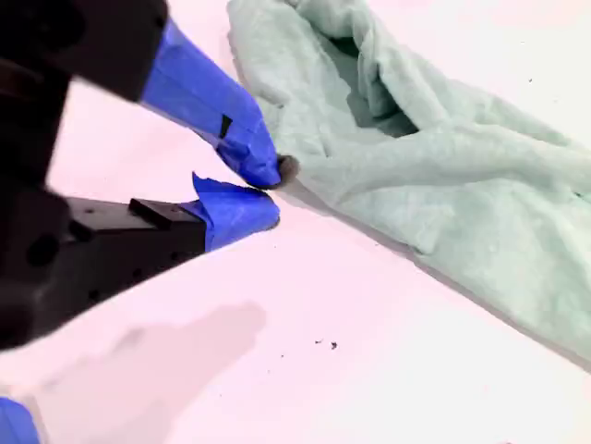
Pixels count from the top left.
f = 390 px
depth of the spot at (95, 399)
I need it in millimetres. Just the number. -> 168
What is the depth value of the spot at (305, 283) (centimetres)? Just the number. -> 18.5
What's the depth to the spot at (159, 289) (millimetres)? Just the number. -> 188
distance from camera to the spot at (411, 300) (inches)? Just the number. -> 7.0
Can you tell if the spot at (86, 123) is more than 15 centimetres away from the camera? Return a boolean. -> True
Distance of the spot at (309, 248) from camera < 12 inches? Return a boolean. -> True
